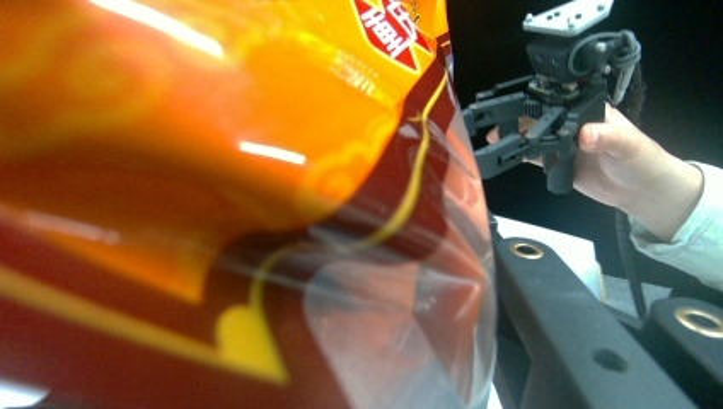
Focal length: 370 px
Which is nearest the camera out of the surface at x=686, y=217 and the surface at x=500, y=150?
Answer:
surface at x=500, y=150
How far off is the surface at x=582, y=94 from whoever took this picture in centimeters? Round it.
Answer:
29
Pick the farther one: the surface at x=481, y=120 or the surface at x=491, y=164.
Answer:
surface at x=481, y=120
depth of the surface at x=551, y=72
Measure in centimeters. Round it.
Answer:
31
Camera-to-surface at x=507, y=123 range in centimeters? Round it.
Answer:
34
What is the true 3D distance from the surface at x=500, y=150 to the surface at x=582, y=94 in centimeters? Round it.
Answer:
8
